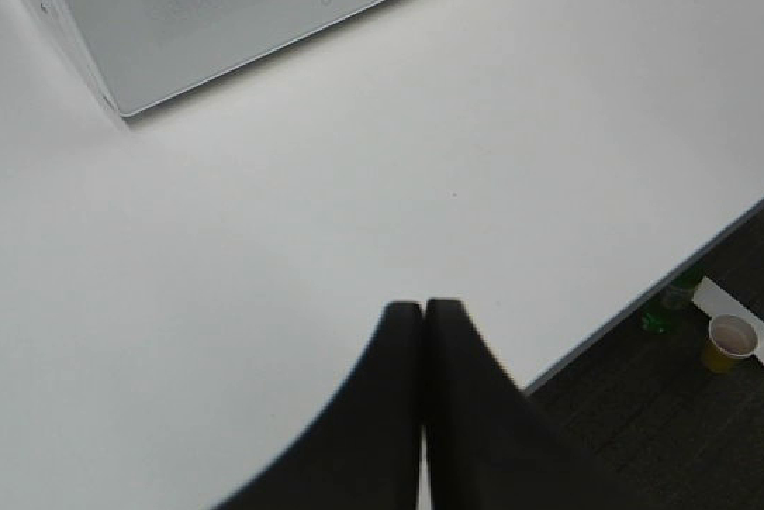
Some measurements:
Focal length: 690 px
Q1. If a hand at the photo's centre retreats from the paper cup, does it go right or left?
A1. left

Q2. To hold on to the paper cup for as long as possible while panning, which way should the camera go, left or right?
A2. right

